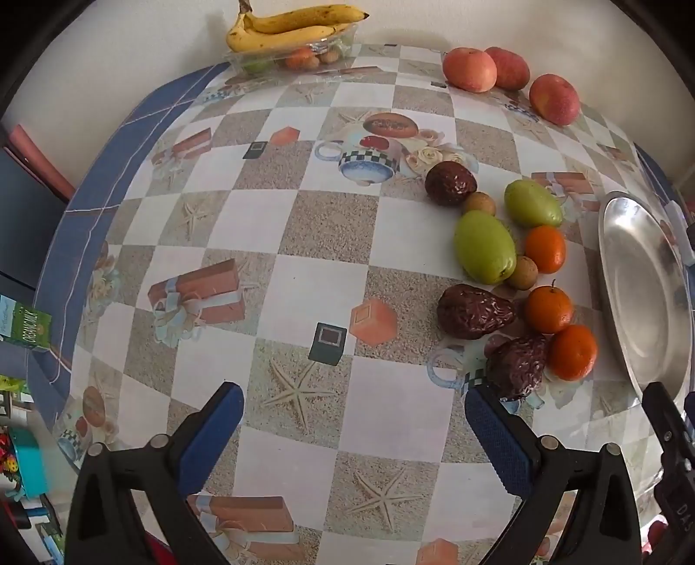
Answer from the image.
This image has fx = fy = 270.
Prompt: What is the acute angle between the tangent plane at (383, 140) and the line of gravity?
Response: ~90°

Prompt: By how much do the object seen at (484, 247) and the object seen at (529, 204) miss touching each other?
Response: ~35 millimetres

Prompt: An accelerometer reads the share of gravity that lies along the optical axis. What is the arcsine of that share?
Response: ~70°

